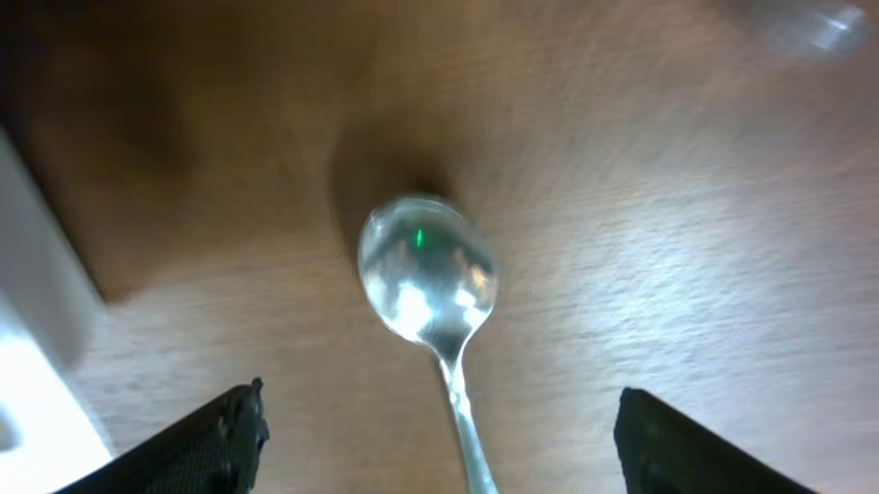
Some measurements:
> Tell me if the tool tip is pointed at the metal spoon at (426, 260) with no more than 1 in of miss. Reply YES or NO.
YES
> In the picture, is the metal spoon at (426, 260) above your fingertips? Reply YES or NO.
YES
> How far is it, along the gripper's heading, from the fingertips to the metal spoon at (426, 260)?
1.8 in
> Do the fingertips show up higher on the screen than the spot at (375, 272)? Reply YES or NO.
NO
